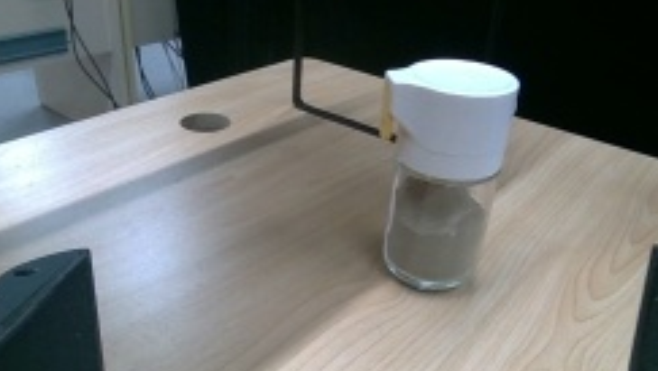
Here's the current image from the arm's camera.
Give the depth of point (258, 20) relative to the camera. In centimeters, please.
161.7 centimeters
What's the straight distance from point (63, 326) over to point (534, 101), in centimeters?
117.0 centimeters
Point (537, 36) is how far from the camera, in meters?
1.119 meters
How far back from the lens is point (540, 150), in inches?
26.9 inches
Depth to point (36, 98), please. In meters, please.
2.207 meters
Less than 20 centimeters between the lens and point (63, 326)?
Yes
